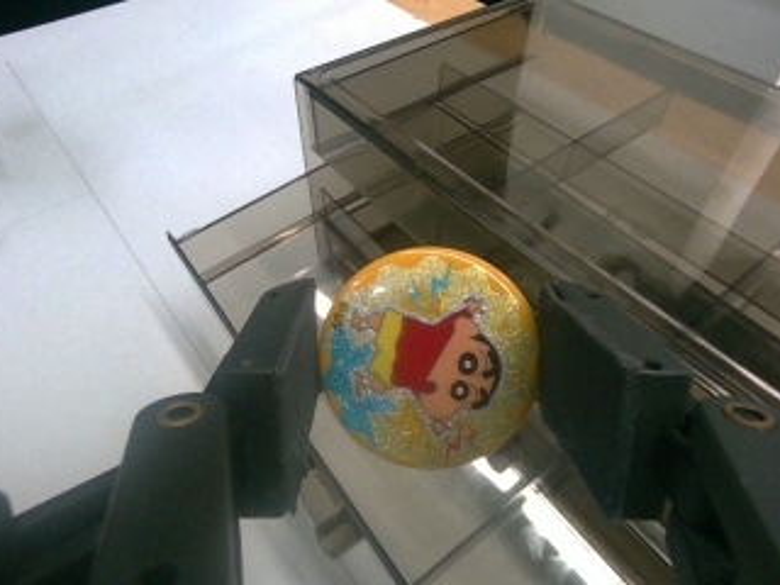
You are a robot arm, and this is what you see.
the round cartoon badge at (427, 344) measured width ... 4 centimetres
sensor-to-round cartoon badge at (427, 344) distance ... 9 centimetres
